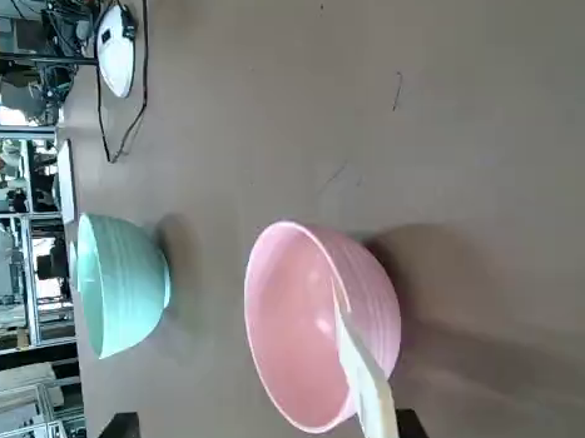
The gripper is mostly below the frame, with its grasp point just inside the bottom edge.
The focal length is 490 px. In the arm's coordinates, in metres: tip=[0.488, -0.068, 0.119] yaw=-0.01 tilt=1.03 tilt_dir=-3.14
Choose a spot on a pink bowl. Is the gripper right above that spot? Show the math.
Pink bowl: pixel (296, 259)
Going straight down, the gripper lands at: (514, 349)
Offset right in the picture ≈ -0.137 m
Offset up in the picture ≈ 0.027 m
Picture right, in the arm's axes = (cos(yaw), sin(yaw)) = (cos(-0.01), sin(-0.01)) = (1.000, -0.010)
Picture up, in the arm's axes = (-sin(yaw), cos(yaw)) = (0.010, 1.000)
Move = offset right × picture right + offset up × picture up = -0.137 × (1.000, -0.010) + 0.027 × (0.010, 1.000) = (-0.137, 0.028) m
New position = tip + move = (0.488, -0.068) + (-0.137, 0.028) = (0.351, -0.040) m
Distance to move = √((-0.137)² + 0.028²) = 0.140 m
Lined up (within 0.02 m)? 0.140 ≥ 0.02, so no
